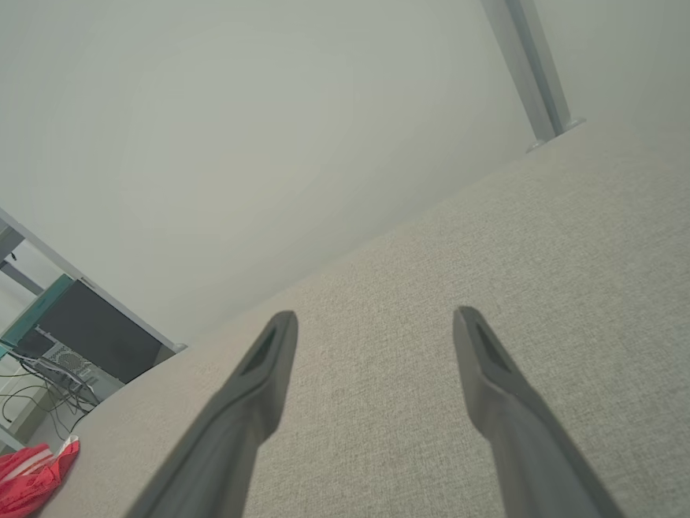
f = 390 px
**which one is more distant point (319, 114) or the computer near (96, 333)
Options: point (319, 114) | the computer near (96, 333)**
the computer near (96, 333)

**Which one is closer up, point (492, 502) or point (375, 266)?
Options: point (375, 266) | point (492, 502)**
point (492, 502)

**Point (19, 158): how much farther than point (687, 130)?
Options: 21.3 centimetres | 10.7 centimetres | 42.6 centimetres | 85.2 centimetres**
42.6 centimetres

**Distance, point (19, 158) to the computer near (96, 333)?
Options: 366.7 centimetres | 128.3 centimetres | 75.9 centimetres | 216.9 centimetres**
75.9 centimetres

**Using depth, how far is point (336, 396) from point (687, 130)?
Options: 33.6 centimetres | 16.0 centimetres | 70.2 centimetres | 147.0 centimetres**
33.6 centimetres

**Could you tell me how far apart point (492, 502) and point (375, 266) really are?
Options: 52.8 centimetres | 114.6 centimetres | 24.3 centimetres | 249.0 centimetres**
24.3 centimetres

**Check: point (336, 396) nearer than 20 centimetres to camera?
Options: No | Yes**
No

